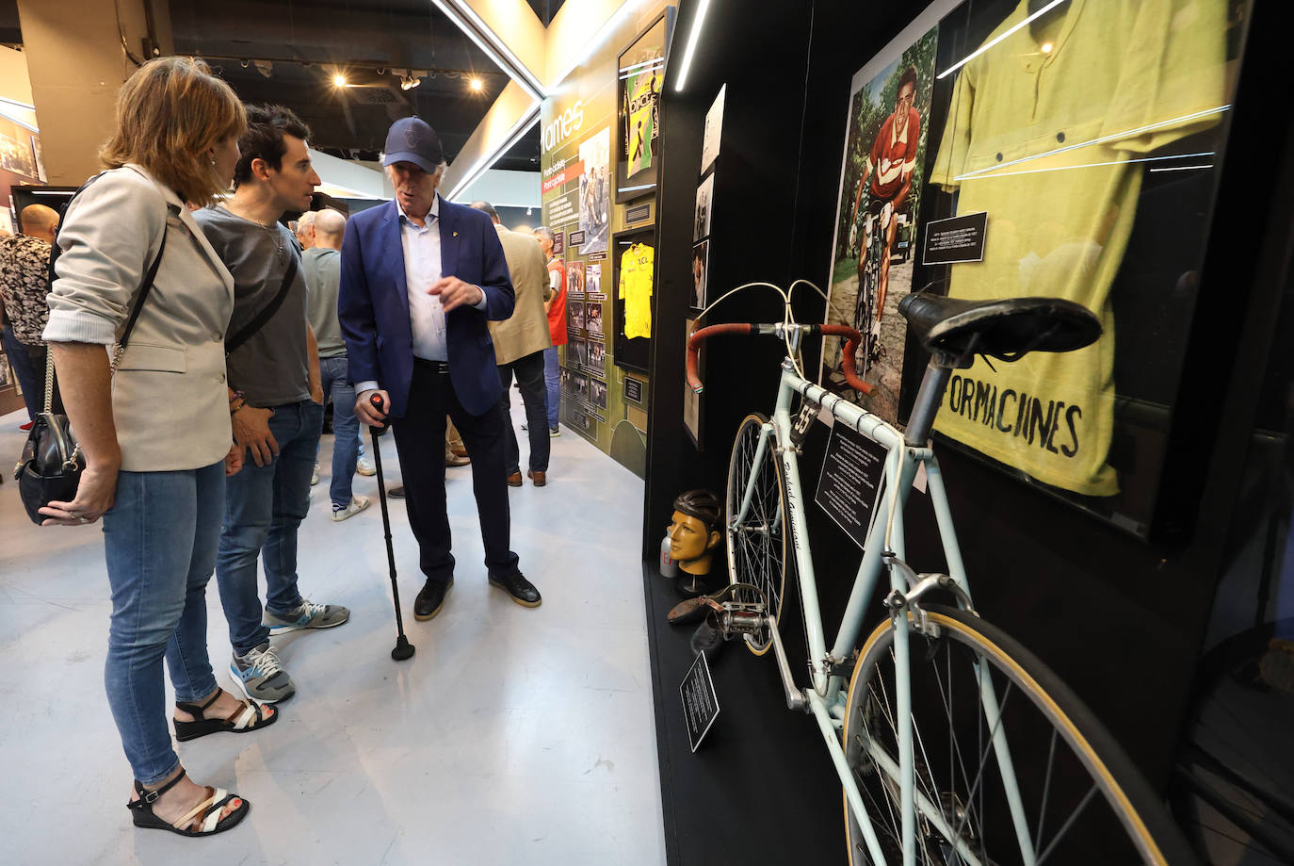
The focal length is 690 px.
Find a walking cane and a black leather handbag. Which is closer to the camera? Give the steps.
Walking cane: pixel (395, 591), depth ~ 206.1 cm
Black leather handbag: pixel (55, 429), depth ~ 131.2 cm
Comparison: 131.2 < 206.1
Closer: black leather handbag
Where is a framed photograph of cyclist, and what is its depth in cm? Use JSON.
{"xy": [881, 214], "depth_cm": 154.2}
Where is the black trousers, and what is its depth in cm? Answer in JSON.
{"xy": [432, 473], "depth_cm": 224.7}
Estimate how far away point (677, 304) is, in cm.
235.3
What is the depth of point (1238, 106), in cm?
81.9
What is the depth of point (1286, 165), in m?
0.818
